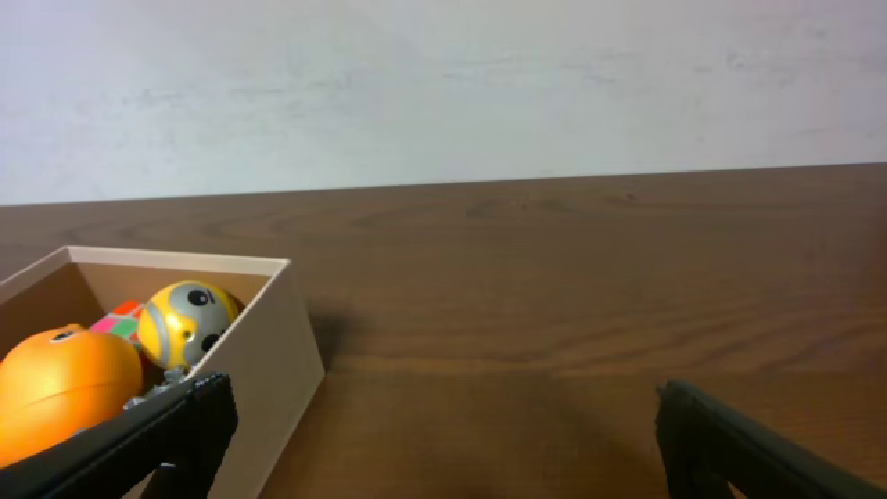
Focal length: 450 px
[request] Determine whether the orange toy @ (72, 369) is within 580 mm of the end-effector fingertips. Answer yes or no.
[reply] yes
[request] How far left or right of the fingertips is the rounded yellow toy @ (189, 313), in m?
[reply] Probably 0.153 m to the left.
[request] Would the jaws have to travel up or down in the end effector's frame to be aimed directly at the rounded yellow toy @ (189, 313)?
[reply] Move down.
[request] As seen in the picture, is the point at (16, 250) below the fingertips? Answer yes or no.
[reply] No.
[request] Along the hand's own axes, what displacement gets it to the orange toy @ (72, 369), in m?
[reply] Move 0.191 m to the left, 0.082 m down and 0.110 m forward.
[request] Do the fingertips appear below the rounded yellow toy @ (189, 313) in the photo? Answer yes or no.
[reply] Yes.
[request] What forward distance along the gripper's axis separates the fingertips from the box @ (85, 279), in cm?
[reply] Around 21.2 cm forward.
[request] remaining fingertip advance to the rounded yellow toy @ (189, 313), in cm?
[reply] Roughly 15.8 cm.
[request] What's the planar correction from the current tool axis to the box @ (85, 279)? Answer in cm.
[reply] The alignment correction needed for the box @ (85, 279) in the gripper's frame is 26.0 cm to the left and 8.5 cm down.
